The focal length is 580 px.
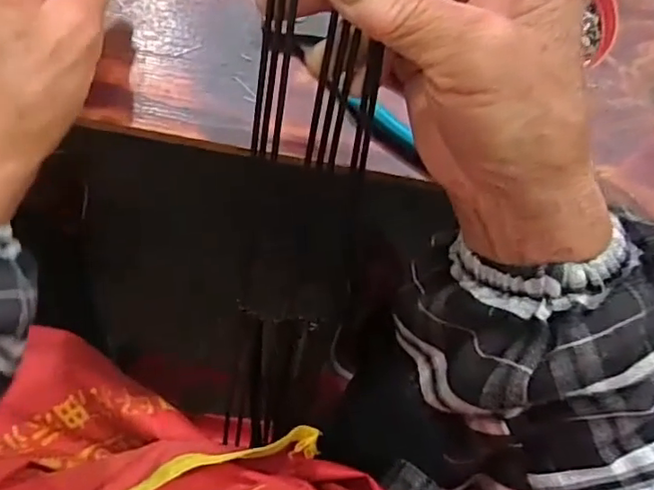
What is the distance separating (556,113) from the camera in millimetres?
196

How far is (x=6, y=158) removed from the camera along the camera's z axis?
22.4cm

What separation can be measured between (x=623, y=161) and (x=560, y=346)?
0.603 ft

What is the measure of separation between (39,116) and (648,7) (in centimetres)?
36.0

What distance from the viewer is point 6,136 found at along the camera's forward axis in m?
0.219

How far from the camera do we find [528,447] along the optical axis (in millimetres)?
274

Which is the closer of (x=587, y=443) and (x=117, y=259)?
(x=587, y=443)

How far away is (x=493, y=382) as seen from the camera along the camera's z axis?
240mm

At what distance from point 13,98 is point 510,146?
7.28 inches

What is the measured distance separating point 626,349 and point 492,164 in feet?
0.281

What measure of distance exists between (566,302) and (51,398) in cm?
37.6

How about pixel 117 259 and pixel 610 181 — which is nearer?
pixel 610 181

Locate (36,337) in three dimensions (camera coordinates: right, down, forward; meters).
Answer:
(-0.230, 0.072, 0.435)

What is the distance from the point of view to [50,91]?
0.725ft

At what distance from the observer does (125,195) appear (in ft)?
2.698

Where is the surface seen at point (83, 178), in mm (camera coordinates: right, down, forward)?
(-366, -101, 820)

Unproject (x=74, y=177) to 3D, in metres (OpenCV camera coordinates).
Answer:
(-0.380, -0.102, 0.818)

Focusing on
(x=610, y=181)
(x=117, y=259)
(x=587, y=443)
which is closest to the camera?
(x=587, y=443)

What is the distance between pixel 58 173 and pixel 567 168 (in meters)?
0.778

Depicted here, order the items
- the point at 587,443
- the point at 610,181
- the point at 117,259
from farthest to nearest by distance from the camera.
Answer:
the point at 117,259, the point at 610,181, the point at 587,443

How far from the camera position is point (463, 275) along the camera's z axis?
0.263 m

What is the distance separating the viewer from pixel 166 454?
1.190 feet
